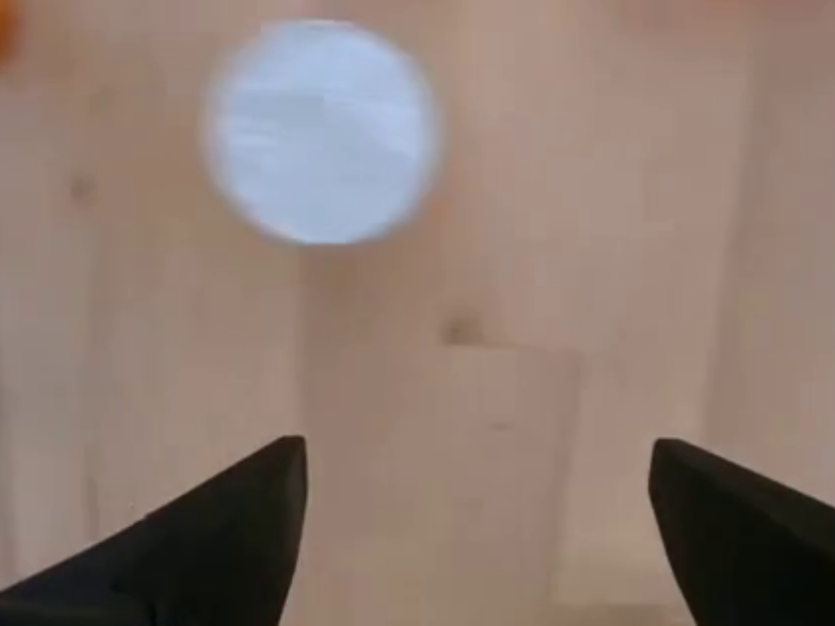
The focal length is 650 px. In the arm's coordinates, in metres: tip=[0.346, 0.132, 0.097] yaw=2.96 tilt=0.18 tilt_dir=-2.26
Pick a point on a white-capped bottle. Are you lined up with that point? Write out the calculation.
White-capped bottle: at (321, 132)
Where the gripper would land: (423, 352)
Error right in the image ~ -0.027 m
Error up in the image ~ 0.058 m
Image right, in the arm's axes = (cos(yaw), sin(yaw)) = (cos(2.96), sin(2.96)) = (-0.984, 0.181)
Image up, in the arm's axes = (-sin(yaw), cos(yaw)) = (-0.181, -0.984)
Move = error right * image right + error up * image up = -0.027 * (-0.984, 0.181) + 0.058 * (-0.181, -0.984) = (0.016, -0.062) m
Target = tip + move = (0.346, 0.132) + (0.016, -0.062) = (0.362, 0.070) m
Distance to move = sqrt(0.016**2 + (-0.062)**2) = 0.064 m
Lined up (within 0.02 m)? 0.064 >= 0.02, so no
